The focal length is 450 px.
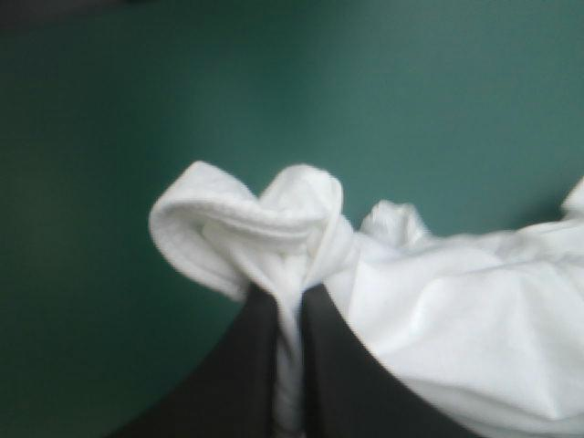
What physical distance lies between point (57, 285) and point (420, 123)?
34.7cm

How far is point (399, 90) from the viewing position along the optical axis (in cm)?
39.3

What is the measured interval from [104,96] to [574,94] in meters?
0.435

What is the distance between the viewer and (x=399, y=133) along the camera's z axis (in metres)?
0.380

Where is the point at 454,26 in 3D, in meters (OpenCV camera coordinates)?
(0.148, -0.151, 0.404)

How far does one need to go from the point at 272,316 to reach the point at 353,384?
1.13 inches

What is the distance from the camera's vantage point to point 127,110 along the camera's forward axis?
46.1 centimetres

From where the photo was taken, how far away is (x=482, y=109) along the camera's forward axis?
14.70 inches

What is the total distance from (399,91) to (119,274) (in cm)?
29.4

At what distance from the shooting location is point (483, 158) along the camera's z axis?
358 millimetres

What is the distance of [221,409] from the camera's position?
0.065m

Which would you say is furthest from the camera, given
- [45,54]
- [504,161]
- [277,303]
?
[45,54]

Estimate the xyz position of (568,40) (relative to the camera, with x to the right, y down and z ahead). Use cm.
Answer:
(24.0, -13.4, 39.1)

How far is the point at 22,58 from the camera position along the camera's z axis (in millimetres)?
498

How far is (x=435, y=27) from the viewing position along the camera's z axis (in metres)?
0.406

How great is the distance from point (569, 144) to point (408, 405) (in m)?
0.356

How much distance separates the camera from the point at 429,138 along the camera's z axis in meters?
0.371

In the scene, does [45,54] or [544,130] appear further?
[45,54]

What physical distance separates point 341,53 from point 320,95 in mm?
45

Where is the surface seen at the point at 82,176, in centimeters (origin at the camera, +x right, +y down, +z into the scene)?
(-20.1, -1.9, 44.3)

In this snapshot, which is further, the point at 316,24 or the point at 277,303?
the point at 316,24

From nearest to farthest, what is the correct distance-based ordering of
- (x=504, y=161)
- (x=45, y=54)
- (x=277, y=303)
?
(x=277, y=303) → (x=504, y=161) → (x=45, y=54)
